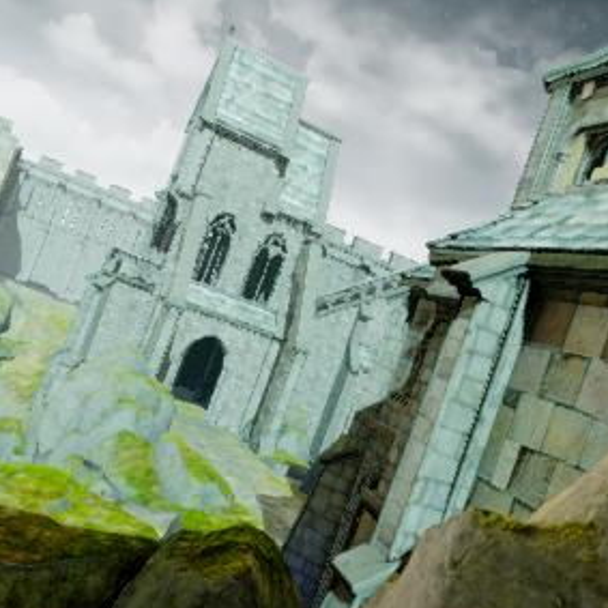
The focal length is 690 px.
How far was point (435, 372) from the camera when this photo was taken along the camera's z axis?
31.0 ft

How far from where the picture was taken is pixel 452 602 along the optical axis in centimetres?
381

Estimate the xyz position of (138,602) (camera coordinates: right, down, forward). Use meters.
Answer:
(-1.30, 2.35, 5.48)

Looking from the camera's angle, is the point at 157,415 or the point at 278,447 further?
the point at 278,447

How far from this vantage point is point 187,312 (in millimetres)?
37647

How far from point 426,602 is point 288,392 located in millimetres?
31679

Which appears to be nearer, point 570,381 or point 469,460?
point 570,381

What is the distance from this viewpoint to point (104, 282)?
36660 millimetres

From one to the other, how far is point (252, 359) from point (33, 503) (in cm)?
3262

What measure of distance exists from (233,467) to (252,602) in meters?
25.8

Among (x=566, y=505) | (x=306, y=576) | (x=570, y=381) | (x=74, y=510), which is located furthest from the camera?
(x=306, y=576)

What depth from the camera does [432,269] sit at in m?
16.3

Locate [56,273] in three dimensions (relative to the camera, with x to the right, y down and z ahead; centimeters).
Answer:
(-2505, -309, 6982)

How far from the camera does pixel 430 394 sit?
9407 millimetres

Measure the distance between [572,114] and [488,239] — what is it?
22.2 ft

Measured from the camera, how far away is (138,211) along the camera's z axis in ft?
237

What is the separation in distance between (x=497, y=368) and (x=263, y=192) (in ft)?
103

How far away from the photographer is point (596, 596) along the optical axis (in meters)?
3.47

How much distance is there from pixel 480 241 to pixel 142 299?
2973 centimetres

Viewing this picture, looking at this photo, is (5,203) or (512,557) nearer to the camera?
(512,557)

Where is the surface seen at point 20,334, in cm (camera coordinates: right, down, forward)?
(-2161, 226, 5258)

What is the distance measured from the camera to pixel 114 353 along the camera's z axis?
32.5 metres

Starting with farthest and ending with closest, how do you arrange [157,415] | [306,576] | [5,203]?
[5,203] → [157,415] → [306,576]
